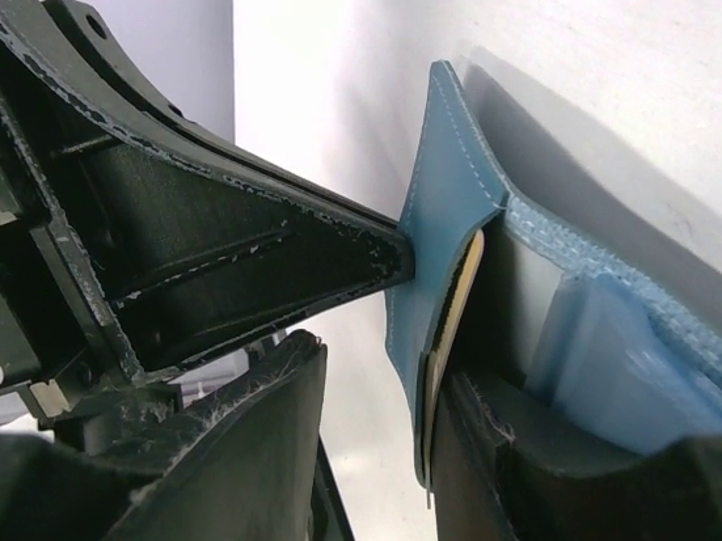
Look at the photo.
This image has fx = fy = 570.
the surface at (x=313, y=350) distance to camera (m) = 0.127
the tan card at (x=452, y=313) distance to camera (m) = 0.117
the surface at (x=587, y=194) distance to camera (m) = 0.102
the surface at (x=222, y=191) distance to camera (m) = 0.147
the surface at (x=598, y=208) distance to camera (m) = 0.099
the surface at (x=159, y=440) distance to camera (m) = 0.078
